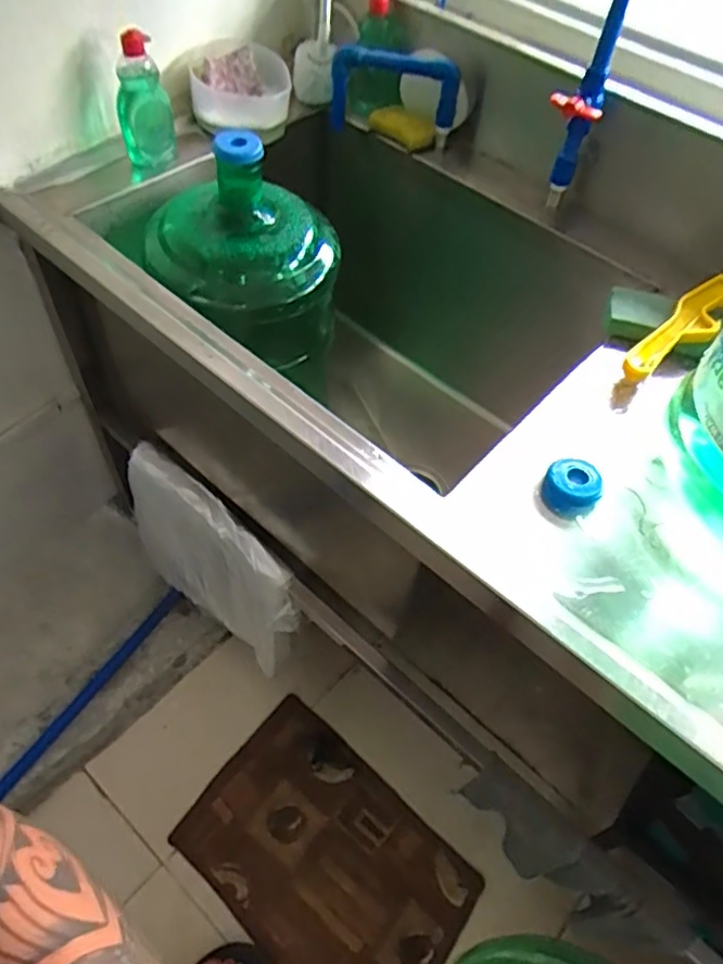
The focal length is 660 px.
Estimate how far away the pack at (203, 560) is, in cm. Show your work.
Endpoints: (129, 460), (297, 628)
Physical span ≈ 42.3 cm
Span in pixels = √((297 - 129)² + (628 - 460)²) = 238 px
Depth = focal length · physical span / span in pixels = 660 · 42.3 / 238 = 117.3 cm
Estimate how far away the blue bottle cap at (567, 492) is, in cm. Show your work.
Endpoints: (539, 489), (603, 489)
Physical span ≈ 6.2 cm
Span in pixels = 603 - 539 = 64 px
Depth = focal length · physical span / span in pixels = 660 · 6.2 / 64 = 63.9 cm
